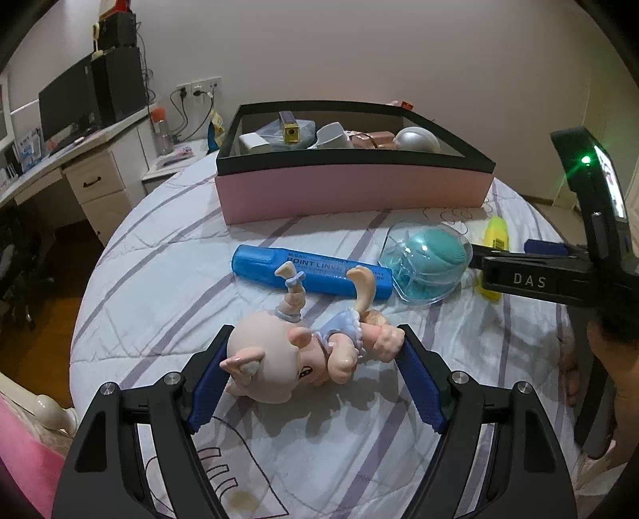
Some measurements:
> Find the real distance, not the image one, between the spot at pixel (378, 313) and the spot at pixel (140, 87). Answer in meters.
1.403m
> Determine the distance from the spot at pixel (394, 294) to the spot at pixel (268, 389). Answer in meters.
0.100m
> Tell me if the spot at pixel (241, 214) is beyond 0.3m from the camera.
no
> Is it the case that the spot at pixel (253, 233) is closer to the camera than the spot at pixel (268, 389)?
no
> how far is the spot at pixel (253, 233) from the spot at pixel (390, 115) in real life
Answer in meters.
0.339m
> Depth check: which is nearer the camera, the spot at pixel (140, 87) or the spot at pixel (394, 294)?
the spot at pixel (394, 294)
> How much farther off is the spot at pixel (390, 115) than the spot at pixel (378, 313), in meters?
0.243m
